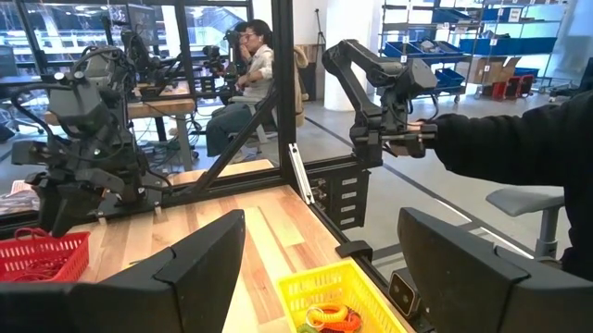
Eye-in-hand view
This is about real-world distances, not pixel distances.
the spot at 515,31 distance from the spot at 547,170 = 552.7 centimeters.
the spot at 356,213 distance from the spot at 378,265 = 96.9 centimeters.
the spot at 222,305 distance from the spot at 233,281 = 0.9 centimeters.
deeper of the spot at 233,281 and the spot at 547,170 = The spot at 547,170.
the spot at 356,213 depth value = 86.7 centimeters.
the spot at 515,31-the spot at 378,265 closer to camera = The spot at 378,265.
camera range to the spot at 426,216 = 9.5 centimeters.
